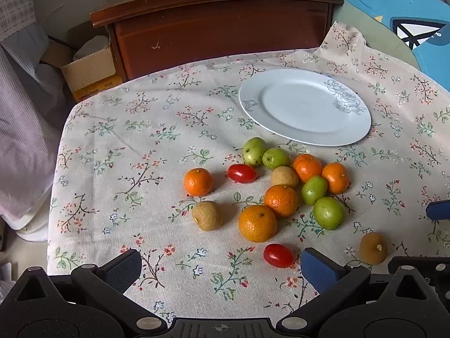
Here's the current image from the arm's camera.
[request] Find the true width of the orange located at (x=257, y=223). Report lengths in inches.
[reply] 1.3 inches.
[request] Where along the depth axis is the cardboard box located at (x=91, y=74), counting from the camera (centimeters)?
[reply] 46.1 centimeters.
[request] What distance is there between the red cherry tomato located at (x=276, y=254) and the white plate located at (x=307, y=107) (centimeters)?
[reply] 24.4 centimeters.
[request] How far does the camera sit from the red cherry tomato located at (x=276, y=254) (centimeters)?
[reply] 19.8 centimeters.
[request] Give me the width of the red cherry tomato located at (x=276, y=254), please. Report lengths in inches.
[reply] 0.7 inches.
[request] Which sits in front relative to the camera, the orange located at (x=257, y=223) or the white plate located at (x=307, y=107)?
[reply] The orange.
